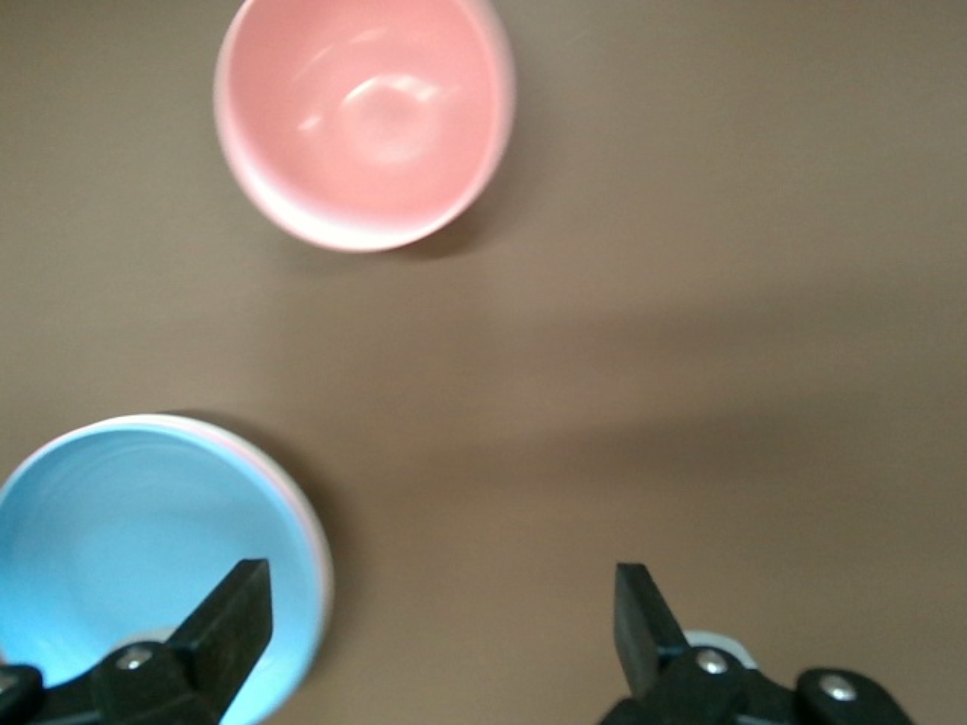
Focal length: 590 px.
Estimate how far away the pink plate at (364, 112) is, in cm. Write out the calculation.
True span ≈ 14.3 cm
Edges: (216, 126), (509, 126)
Span in pixels = 509 − 216 = 293 px
Distance from the camera = focal length × true span ÷ span in pixels = 590 × 14.3 ÷ 293 = 28.8 cm
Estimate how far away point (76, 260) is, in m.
0.341
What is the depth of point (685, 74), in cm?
30.8
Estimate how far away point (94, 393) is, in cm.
35.5
